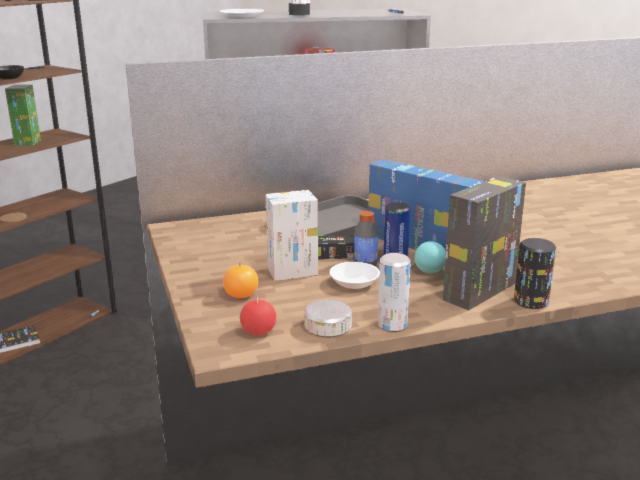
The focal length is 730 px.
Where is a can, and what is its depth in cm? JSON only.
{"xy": [393, 292], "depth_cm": 126.9}
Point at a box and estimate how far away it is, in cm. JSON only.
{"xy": [483, 241], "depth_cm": 134.6}
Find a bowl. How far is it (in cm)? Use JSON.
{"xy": [354, 274], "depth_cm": 151.3}
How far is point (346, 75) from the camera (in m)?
1.856
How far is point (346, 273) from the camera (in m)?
1.512
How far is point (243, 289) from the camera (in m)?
1.397
